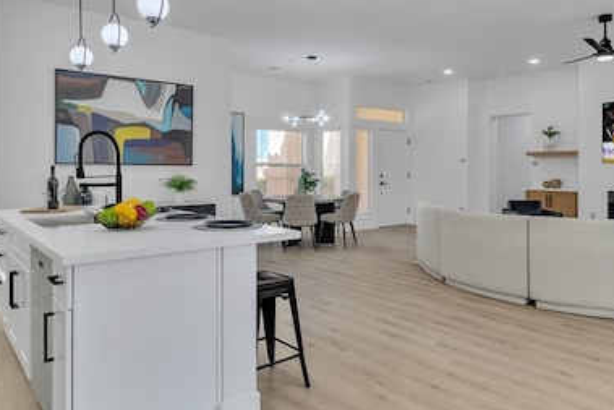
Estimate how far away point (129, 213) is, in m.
2.453
